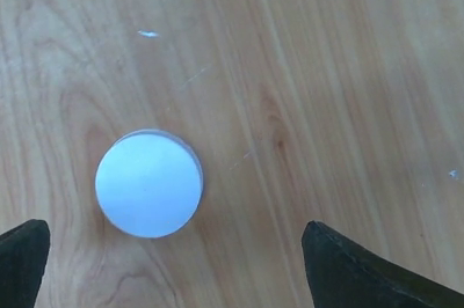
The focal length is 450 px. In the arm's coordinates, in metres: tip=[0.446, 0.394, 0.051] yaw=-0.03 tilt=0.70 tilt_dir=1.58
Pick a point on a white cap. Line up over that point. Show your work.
White cap: pixel (149, 183)
Spot straight below the gripper: (177, 219)
Offset right in the image ≈ -0.010 m
Offset up in the image ≈ 0.013 m
Image right, in the arm's axes = (cos(yaw), sin(yaw)) = (cos(-0.03), sin(-0.03)) = (1.000, -0.030)
Image up, in the arm's axes = (-sin(yaw), cos(yaw)) = (0.030, 1.000)
Move = offset right × image right + offset up × image up = -0.010 × (1.000, -0.030) + 0.013 × (0.030, 1.000) = (-0.010, 0.013) m
Target = tip + move = (0.446, 0.394) + (-0.010, 0.013) = (0.436, 0.407) m
Distance to move = √((-0.010)² + 0.013²) = 0.016 m
Lined up before the move (within 0.02 m)? 0.016 < 0.02, so yes
